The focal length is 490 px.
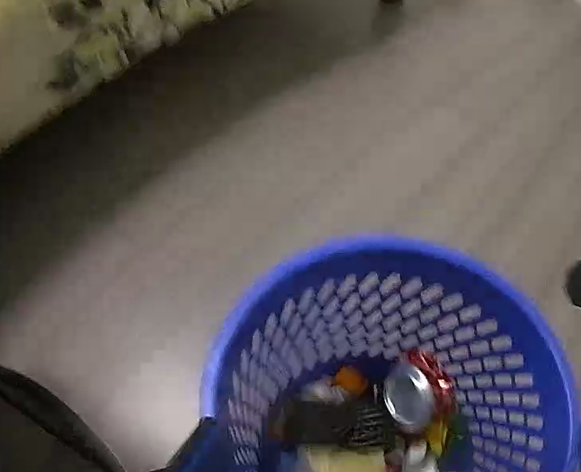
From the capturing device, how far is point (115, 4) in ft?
1.770

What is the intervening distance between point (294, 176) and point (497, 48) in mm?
651

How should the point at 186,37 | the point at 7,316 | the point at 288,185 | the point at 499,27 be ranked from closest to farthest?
the point at 7,316 < the point at 288,185 < the point at 186,37 < the point at 499,27

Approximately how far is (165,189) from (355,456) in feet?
1.553

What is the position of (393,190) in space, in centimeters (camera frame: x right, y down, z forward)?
(15.3, -6.9, 72.7)

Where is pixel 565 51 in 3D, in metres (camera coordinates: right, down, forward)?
(0.671, -0.502, 1.052)

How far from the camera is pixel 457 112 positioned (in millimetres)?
854

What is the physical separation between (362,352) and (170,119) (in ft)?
1.792

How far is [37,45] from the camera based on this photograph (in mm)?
483

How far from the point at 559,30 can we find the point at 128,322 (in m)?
1.270

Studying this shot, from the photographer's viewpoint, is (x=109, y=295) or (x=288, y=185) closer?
(x=109, y=295)

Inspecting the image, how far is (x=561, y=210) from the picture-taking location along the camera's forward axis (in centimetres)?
71.6

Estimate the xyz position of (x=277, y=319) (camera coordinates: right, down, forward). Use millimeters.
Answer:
(-10, 63, 370)

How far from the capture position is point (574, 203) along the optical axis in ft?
2.385

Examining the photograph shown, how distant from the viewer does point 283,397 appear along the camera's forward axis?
457mm

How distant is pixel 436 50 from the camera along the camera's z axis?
3.229 feet

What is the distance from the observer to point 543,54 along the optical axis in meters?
1.028

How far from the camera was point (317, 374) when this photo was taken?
482 millimetres

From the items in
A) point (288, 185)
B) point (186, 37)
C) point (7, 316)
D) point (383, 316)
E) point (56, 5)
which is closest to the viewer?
point (383, 316)

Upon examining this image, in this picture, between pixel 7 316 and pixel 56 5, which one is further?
pixel 7 316

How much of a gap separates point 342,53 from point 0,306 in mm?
768

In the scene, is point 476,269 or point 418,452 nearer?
point 476,269

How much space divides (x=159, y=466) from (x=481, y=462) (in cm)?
34.5
